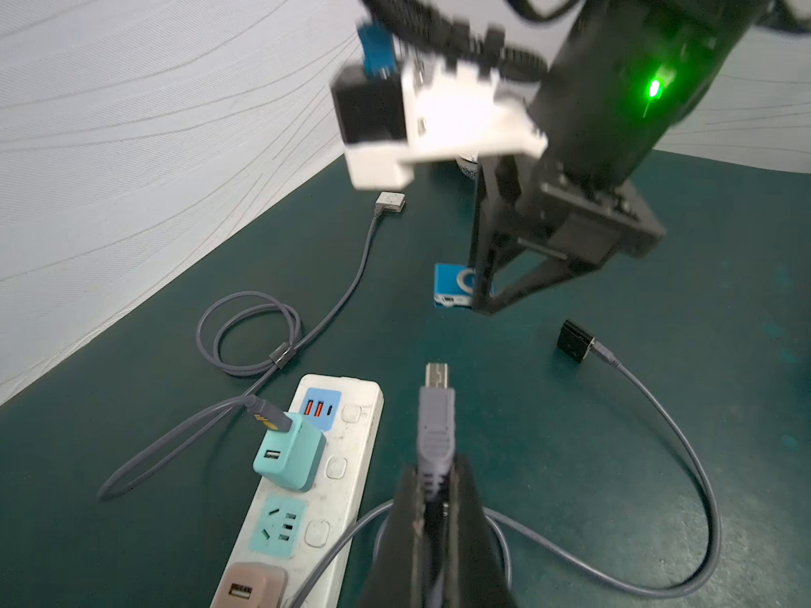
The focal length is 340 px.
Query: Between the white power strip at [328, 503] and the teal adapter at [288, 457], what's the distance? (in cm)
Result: Straight line: 5.2 cm.
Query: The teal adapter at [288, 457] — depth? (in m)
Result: Depth: 0.232 m.
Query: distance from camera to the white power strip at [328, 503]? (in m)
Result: Its depth is about 0.253 m.
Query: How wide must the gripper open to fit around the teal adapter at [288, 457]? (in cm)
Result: Close to 4.4 cm.
